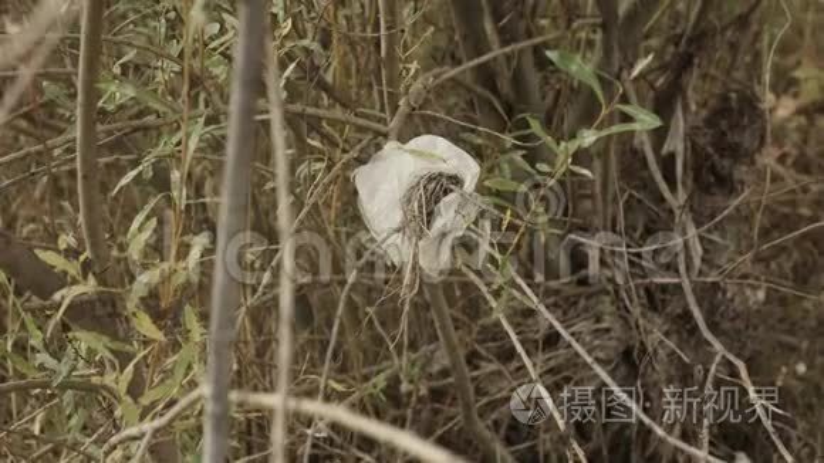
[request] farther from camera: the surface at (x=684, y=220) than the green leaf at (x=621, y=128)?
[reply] Yep.
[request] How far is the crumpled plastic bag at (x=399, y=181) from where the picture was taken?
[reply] 148.3 cm from the camera.
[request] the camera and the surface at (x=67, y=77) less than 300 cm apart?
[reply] Yep.
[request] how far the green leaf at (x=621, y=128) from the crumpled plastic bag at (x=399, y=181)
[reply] It comes to 25.3 cm.
